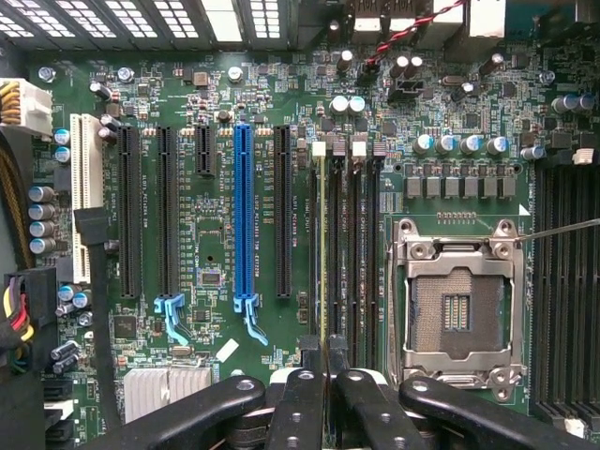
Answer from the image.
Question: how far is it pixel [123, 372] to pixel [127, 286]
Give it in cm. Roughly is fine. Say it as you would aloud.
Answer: Five centimetres.

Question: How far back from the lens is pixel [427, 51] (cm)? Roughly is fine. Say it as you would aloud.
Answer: Twenty centimetres.

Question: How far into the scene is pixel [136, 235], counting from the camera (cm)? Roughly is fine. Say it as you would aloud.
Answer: Twenty centimetres.

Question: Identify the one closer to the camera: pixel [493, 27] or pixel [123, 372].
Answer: Pixel [493, 27].

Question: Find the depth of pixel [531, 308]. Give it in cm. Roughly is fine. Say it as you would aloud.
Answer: Twenty-one centimetres.

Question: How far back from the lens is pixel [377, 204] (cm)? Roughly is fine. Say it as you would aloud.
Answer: Twenty centimetres.

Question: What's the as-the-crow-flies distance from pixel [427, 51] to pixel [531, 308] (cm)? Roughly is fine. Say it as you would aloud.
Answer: Sixteen centimetres.

